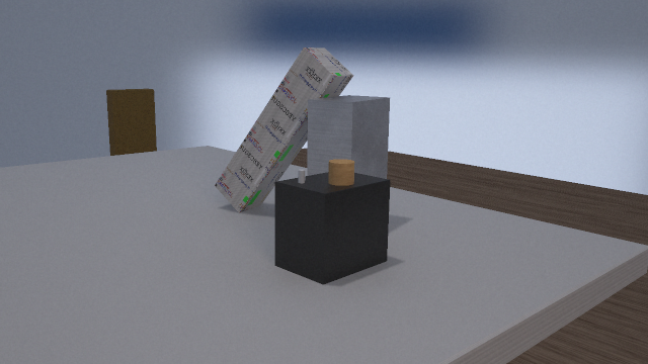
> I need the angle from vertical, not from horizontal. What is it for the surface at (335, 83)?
37°
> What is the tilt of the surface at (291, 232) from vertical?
0°
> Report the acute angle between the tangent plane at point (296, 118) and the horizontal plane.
89°
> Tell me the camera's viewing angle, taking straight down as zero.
78°
